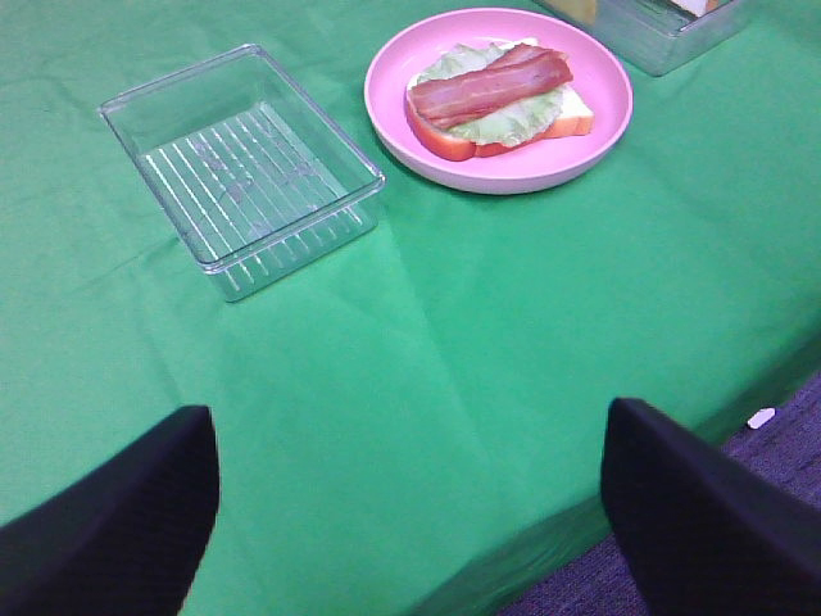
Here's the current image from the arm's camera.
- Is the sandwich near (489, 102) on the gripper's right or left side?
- right
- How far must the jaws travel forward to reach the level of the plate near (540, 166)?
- approx. 38.4 cm
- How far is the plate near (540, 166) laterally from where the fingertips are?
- 10.8 cm to the right
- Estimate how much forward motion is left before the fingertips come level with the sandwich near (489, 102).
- approx. 40.6 cm
